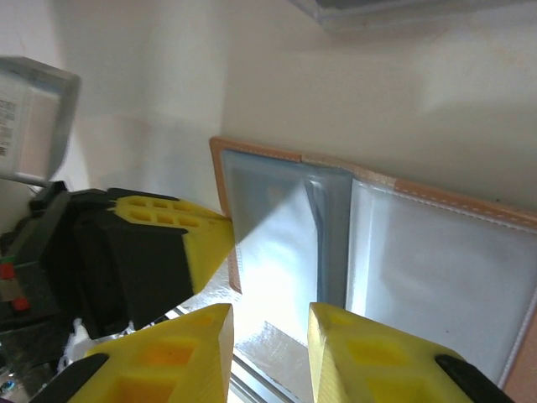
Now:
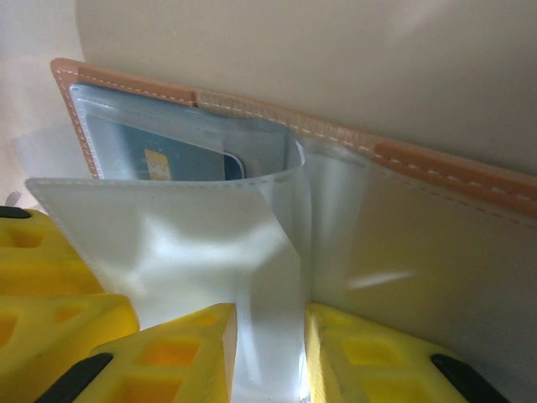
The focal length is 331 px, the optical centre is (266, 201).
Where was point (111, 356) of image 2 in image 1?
on the gripper
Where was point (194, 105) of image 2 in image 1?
[300, 161]
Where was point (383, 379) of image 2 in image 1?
on the gripper
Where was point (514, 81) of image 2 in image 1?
[452, 155]
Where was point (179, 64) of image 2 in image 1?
[292, 138]
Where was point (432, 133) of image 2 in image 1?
[422, 175]
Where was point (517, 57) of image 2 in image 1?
[452, 146]
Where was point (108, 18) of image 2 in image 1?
[252, 113]
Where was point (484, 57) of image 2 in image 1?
[440, 145]
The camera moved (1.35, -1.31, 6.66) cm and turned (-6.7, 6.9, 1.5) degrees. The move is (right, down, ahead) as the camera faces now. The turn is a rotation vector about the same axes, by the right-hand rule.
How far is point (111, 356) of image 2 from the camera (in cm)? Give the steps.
Same point in image 1: it moves with the camera, so can't triangulate
Estimated depth ~ 6.3 cm
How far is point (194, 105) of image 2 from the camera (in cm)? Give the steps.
Same point in image 1: (300, 161)
Lens distortion: small
Corrected for the turn = (300, 161) rotated by (6.7, -6.9, -1.5) degrees = (259, 121)
Shift in x = 259 - 194 = 65 px
Pixels from centre = 259 - 266 = -7 px
Depth = (focal length * move right - pixels from centre * move ahead) / shift = (331 * 1.35 - (-7) * 6.66) / 65 = (446.85 - (-46.62)) / 65 = 493.47 / 65 = 7.6 cm
